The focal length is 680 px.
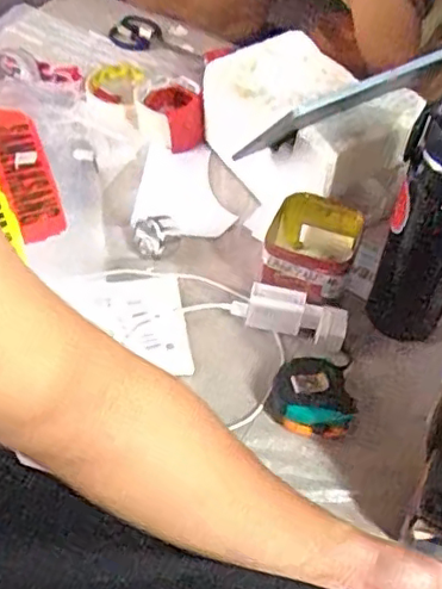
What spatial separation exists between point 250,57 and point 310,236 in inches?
9.60

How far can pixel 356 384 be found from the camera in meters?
0.727

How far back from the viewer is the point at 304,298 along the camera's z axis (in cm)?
69.6

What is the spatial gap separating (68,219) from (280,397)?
0.353m

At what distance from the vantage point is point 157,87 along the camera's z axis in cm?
95.1

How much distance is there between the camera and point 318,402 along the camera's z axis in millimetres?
632

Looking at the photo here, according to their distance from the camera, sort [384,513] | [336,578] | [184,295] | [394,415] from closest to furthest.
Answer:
1. [336,578]
2. [384,513]
3. [394,415]
4. [184,295]

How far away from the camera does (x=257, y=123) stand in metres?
0.844

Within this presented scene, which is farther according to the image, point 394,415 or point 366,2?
point 366,2

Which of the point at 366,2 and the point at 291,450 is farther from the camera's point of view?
the point at 366,2

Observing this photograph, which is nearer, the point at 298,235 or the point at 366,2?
the point at 298,235

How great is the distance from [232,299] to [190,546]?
344mm

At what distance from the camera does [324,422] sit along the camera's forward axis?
63.6cm

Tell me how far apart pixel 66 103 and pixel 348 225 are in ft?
1.514

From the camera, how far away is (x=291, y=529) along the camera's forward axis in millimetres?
466

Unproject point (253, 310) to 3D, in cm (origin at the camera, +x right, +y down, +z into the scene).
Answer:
(3.4, 1.7, 72.2)

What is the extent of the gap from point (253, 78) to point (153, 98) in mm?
173

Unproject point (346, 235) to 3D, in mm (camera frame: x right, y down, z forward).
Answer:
(137, -64, 745)

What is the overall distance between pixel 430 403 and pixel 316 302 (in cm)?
15.8

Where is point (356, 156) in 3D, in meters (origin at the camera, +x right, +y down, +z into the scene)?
(0.150, -0.151, 0.756)

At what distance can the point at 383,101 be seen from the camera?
2.394 ft

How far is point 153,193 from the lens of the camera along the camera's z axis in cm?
87.4

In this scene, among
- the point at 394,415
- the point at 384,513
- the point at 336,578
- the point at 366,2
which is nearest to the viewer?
the point at 336,578
